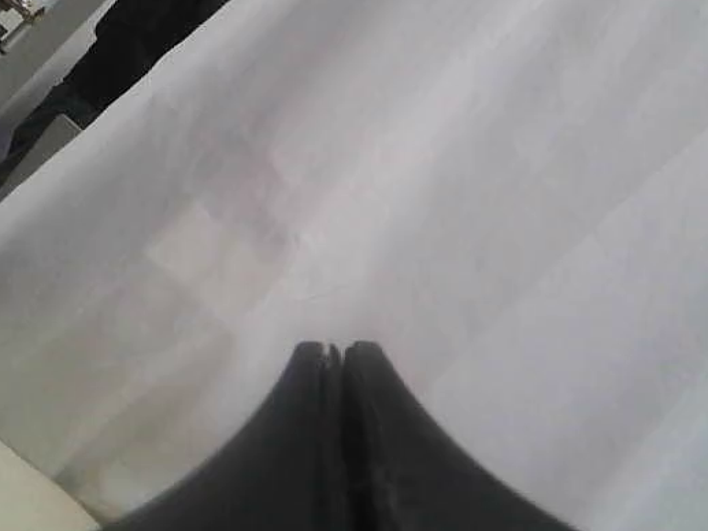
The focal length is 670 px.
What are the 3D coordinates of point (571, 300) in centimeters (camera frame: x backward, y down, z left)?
(-74.9, 3.8, -24.0)

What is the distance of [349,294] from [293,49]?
260mm

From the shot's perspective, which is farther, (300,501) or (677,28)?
(677,28)

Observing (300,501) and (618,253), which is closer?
(300,501)

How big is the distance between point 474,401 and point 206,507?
0.72m

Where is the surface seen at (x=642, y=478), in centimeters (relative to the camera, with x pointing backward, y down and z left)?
(-78.5, 24.1, -32.8)

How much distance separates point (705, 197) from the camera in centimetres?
74.9

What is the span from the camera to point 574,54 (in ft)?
2.33

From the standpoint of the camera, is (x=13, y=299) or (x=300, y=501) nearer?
(x=300, y=501)

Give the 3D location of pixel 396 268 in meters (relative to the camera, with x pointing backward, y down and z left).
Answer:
(-0.723, 0.004, -0.046)

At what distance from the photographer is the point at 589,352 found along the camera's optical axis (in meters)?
0.76

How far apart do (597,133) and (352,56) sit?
0.28 meters

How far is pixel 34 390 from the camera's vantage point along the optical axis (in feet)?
2.23

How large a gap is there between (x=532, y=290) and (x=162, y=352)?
39.9 centimetres

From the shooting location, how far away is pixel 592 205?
28.99 inches

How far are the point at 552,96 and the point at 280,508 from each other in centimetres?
71.4

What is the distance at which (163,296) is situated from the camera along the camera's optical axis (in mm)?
689

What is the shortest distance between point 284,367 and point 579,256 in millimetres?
343

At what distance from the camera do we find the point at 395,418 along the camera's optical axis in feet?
0.29

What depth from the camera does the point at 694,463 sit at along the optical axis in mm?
789

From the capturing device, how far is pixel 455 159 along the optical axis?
711 millimetres
